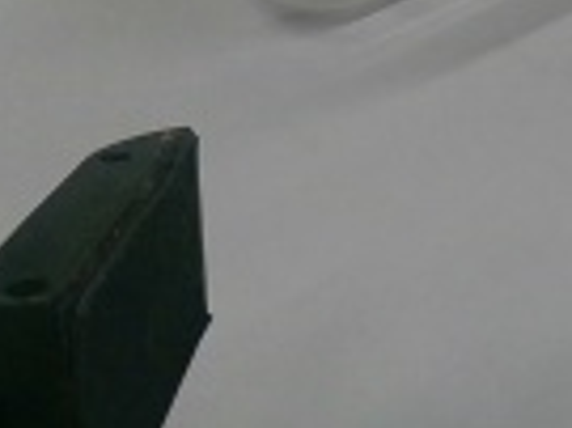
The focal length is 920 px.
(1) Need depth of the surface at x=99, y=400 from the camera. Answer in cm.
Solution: 7.7 centimeters
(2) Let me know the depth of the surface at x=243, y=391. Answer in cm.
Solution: 18.7 centimeters
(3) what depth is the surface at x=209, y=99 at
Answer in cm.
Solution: 23.9 centimeters
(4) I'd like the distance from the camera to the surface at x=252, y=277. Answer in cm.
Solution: 20.4 centimeters
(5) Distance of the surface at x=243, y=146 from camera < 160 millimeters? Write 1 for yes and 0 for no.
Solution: 0
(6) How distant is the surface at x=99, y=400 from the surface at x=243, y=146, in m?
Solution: 0.155 meters
